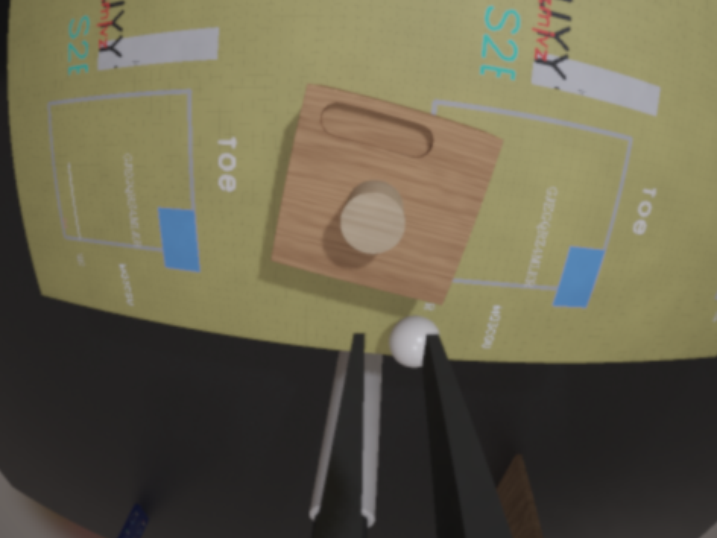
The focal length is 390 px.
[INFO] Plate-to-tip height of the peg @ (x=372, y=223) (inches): 1.2 inches
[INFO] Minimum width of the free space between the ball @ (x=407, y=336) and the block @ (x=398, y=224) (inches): 1.3 inches
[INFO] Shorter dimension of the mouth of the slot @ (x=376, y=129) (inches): 0.8 inches
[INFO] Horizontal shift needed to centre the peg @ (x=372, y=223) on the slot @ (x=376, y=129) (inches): 1.9 inches
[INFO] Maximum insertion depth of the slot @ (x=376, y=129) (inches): 0.3 inches
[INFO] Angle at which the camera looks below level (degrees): 63 degrees
